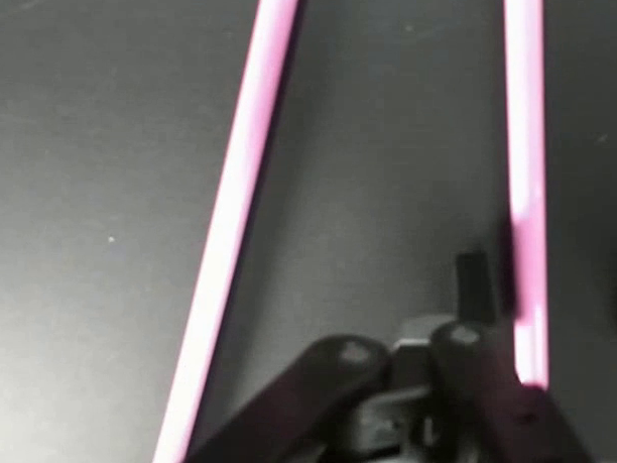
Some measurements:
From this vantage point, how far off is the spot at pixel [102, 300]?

192 mm.

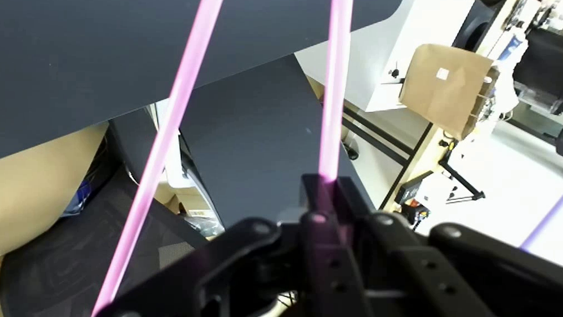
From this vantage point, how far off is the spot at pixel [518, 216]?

2169 mm.

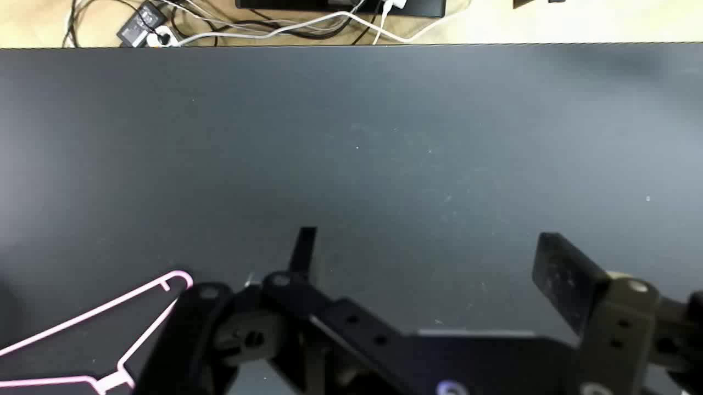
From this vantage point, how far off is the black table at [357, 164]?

540 mm.

